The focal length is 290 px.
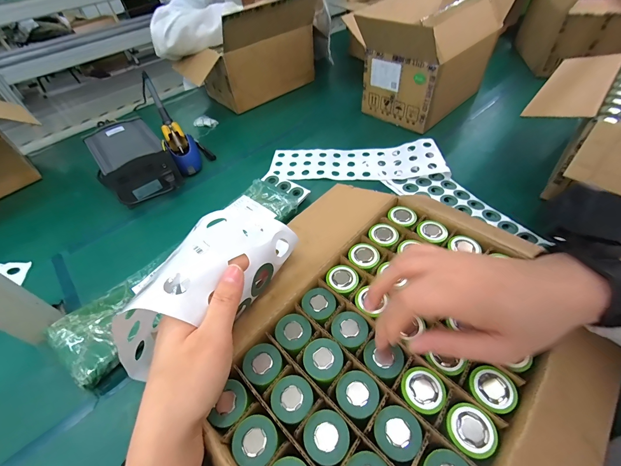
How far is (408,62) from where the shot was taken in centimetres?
62.7

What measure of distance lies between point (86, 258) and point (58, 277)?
5.1 centimetres

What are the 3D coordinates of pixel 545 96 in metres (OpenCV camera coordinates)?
(0.374, -0.217, 0.463)

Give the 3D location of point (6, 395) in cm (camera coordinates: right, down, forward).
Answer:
(-41.8, 22.2, 39.8)

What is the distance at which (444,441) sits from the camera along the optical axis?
7.96 inches

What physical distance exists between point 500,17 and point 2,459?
3.902ft

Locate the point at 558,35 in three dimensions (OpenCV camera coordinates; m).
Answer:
(0.685, -0.546, 0.804)

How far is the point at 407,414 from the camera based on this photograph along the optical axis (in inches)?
8.43

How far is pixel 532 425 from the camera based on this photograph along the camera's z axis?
0.664 ft

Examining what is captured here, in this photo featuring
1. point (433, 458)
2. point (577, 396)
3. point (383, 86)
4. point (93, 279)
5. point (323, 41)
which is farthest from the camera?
point (323, 41)

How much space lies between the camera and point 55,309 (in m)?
0.446

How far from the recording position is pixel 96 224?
0.595 metres

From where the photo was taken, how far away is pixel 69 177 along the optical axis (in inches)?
28.29

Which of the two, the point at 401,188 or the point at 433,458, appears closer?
the point at 433,458

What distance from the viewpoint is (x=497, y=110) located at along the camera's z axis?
0.804 m

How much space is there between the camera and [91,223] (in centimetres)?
59.8

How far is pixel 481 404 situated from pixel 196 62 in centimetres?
90.6

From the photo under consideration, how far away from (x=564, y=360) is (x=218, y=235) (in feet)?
0.943

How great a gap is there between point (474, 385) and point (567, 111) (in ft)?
1.555

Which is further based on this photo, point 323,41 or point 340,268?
point 323,41

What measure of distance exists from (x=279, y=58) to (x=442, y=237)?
2.369 feet

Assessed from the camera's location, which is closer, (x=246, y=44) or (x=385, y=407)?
(x=385, y=407)

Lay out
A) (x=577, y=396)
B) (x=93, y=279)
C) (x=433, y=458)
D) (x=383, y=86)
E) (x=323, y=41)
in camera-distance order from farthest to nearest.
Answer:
(x=323, y=41) > (x=383, y=86) > (x=93, y=279) > (x=577, y=396) > (x=433, y=458)
